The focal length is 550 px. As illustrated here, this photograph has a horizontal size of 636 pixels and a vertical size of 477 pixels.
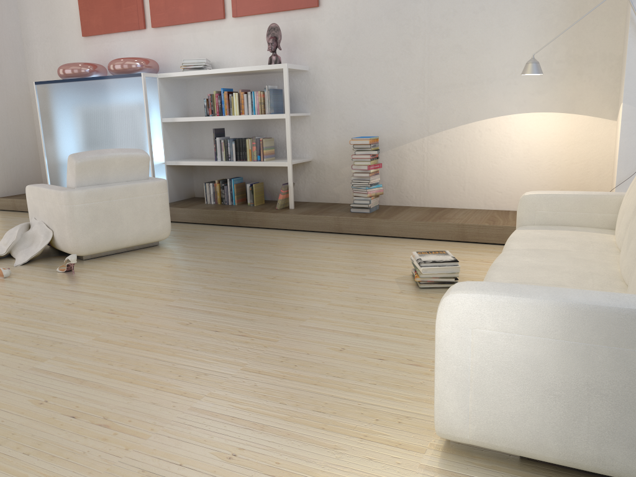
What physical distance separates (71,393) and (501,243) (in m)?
3.36

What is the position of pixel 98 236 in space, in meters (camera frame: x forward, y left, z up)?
(4.35, 1.74, 0.01)

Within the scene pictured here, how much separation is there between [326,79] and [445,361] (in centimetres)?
437

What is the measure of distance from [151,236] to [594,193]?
11.1 ft

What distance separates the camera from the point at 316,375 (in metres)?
2.33

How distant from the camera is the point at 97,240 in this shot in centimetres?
435

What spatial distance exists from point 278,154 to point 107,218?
7.05ft

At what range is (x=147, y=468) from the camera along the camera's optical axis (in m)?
1.75

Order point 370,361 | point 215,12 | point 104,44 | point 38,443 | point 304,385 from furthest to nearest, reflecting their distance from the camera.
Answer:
point 104,44 > point 215,12 > point 370,361 > point 304,385 > point 38,443

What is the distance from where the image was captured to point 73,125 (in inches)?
247

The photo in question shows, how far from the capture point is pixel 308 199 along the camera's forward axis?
5923mm

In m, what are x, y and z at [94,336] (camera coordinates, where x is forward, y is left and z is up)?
(2.84, 1.16, -0.50)

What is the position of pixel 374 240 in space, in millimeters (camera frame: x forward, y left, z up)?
(4776, -487, -13)

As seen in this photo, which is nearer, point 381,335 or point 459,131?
point 381,335

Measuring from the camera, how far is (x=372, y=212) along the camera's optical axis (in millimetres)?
5160

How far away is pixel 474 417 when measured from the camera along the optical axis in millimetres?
1656

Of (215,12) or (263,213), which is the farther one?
(215,12)

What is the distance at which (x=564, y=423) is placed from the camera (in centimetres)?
154

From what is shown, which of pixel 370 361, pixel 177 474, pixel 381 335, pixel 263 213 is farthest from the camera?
pixel 263 213

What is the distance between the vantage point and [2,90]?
7098 mm

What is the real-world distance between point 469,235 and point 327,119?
78.3 inches

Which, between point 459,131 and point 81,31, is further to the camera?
point 81,31

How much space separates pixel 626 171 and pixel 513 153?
111 centimetres
